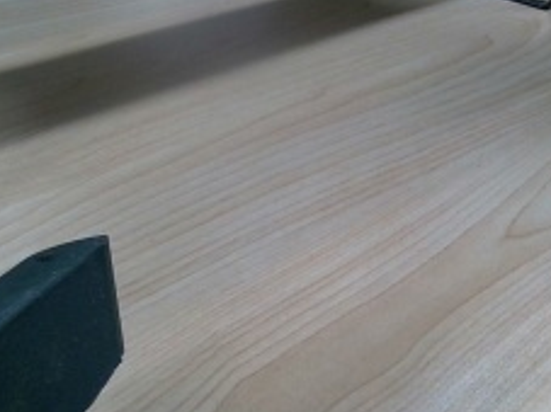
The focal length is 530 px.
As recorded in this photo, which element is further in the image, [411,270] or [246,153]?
[246,153]

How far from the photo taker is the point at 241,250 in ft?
0.562

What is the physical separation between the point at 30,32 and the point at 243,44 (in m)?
0.126

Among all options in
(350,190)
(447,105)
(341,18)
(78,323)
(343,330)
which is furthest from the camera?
(341,18)

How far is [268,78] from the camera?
268 mm

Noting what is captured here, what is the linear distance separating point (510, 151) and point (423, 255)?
3.07 inches

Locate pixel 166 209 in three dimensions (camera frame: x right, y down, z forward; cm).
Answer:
(-3.8, 0.1, 18.9)

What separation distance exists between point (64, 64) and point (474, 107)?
21.0 cm

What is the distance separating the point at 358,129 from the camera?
0.228 metres

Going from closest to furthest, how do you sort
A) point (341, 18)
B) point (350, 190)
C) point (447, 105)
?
1. point (350, 190)
2. point (447, 105)
3. point (341, 18)

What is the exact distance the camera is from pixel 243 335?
0.474ft

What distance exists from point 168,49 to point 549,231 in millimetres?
219

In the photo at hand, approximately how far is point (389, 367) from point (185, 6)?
293mm

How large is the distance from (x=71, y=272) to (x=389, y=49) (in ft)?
0.827

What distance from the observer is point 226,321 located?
149 mm

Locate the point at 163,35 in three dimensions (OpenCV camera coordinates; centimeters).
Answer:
(-6.4, -9.9, 31.5)

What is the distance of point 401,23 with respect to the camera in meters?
0.326

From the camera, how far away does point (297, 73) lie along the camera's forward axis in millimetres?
272

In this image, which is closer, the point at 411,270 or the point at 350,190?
the point at 411,270

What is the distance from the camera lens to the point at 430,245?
0.169m

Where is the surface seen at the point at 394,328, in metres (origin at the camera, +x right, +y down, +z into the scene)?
(0.033, 0.034, 0.144)

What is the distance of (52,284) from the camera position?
0.252ft

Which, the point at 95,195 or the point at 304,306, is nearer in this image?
the point at 304,306
